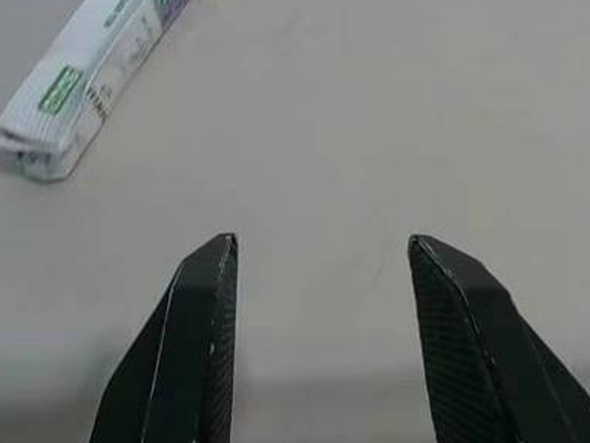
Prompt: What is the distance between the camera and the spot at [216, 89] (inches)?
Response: around 11.6 inches

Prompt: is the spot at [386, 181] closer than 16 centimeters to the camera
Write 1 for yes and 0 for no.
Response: 0

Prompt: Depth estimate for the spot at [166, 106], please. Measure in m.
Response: around 0.290 meters

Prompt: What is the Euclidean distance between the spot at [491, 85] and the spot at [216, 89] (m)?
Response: around 0.132 meters

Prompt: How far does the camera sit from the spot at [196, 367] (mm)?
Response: around 77 millimeters

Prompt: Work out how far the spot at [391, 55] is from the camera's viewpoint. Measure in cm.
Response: around 30.5 centimeters

